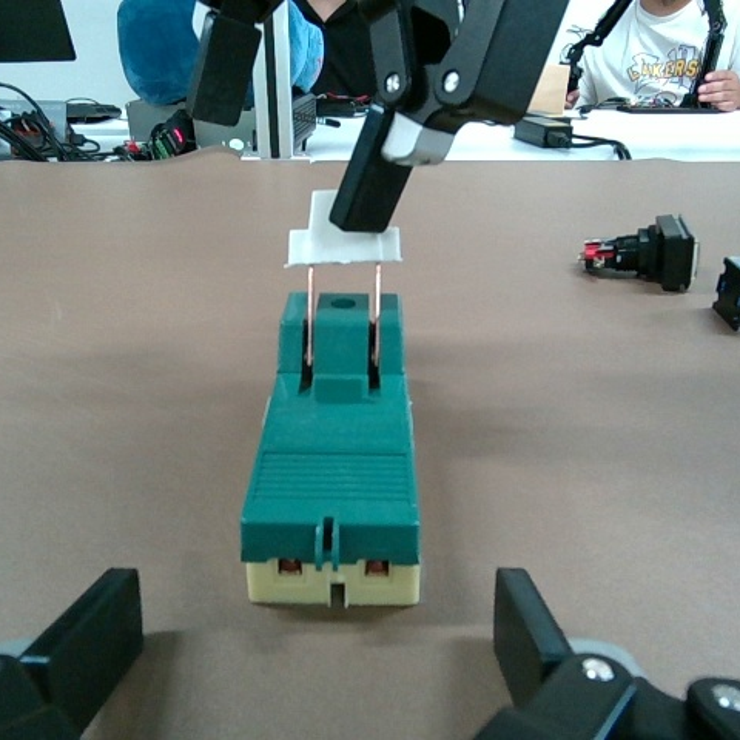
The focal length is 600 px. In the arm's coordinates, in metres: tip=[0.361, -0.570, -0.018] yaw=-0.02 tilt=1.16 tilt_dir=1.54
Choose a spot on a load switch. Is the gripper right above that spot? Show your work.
Load switch: pixel (329, 463)
Going straight down, the gripper lands at: (318, 602)
Offset right in the picture ≈ 0.004 m
Offset up in the picture ≈ 0.011 m
Picture right, in the arm's axes = (cos(yaw), sin(yaw)) = (cos(-0.02), sin(-0.02)) = (1.000, -0.020)
Picture up, in the arm's axes = (-sin(yaw), cos(yaw)) = (0.020, 1.000)
Move = offset right · picture right + offset up · picture up = 0.004 · (1.000, -0.020) + 0.011 · (0.020, 1.000) = (0.004, 0.011) m
Target = tip + move = (0.361, -0.570) + (0.004, 0.011) = (0.365, -0.559) m
Length of the move = √(0.004² + 0.011²) = 0.012 m
Lined up (within 0.02 m)? 0.012 < 0.02, so yes
